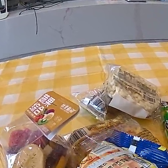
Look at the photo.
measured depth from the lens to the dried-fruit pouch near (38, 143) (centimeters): 18.4
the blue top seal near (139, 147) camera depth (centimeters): 14.1
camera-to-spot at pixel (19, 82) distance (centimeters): 39.9
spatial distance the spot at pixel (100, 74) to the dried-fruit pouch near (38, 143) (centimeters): 22.9
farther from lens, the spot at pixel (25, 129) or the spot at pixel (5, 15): spot at pixel (5, 15)
